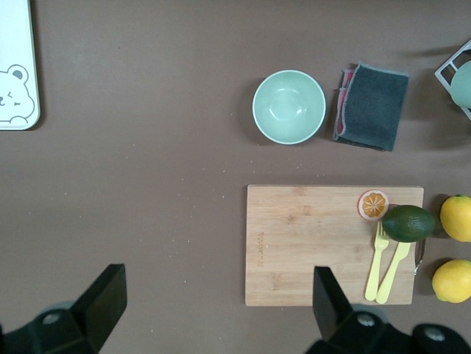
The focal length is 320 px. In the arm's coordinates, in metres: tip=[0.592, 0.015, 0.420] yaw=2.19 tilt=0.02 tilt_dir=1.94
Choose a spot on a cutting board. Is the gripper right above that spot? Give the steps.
Cutting board: pixel (302, 226)
Going straight down, the gripper lands at: (230, 162)
Offset right in the image: about 0.132 m
Offset up in the image: about -0.121 m
Image right, in the arm's axes = (cos(yaw), sin(yaw)) = (cos(2.19), sin(2.19)) = (-0.580, 0.814)
Image up, in the arm's axes = (-sin(yaw), cos(yaw)) = (-0.814, -0.580)
Move = offset right * image right + offset up * image up = 0.132 * (-0.580, 0.814) + (-0.121) * (-0.814, -0.580) = (0.022, 0.178) m
Goal = tip + move = (0.592, 0.015) + (0.022, 0.178) = (0.614, 0.193) m
Length of the move = sqrt(0.022^2 + 0.178^2) = 0.179 m
Lined up (within 0.02 m)? 0.179 >= 0.02, so no
